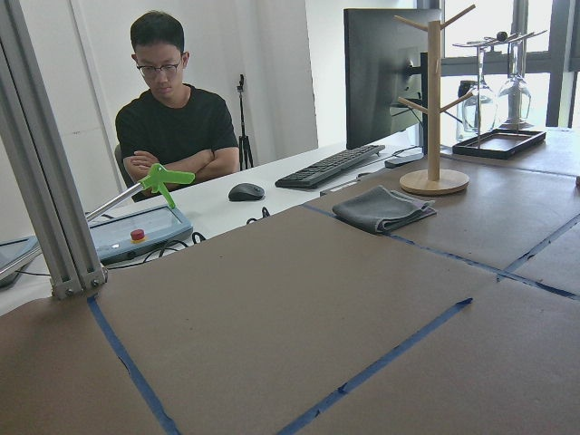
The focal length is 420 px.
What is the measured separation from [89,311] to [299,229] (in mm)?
334

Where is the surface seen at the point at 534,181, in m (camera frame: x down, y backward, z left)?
(-0.072, -0.786, -0.455)

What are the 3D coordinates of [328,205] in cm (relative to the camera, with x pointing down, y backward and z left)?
(-2.8, -80.0, -7.2)

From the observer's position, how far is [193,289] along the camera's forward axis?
1.836 ft

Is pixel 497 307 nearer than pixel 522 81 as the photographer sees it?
Yes

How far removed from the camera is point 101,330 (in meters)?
0.494

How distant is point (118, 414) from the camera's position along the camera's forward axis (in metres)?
0.368

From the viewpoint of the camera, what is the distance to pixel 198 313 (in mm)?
504

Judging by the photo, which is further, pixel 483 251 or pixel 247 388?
pixel 483 251

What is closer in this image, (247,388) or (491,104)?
(247,388)

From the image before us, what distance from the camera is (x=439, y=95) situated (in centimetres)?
74.5

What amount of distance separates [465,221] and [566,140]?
569 millimetres

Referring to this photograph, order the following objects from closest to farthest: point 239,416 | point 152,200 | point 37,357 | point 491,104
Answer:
1. point 239,416
2. point 37,357
3. point 491,104
4. point 152,200

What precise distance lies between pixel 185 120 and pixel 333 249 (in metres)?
1.189

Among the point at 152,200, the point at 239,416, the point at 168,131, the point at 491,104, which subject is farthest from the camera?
the point at 168,131

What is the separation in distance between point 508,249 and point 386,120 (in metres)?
0.636

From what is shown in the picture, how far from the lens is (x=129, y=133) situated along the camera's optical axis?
5.182 feet

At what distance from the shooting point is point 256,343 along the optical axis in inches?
17.23

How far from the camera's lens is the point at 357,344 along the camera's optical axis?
416 millimetres

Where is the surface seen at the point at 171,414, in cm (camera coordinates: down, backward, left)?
(16.7, -36.1, 10.2)

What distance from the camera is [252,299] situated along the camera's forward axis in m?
0.518

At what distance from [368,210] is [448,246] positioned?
0.154 meters

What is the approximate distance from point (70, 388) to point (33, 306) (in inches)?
8.32
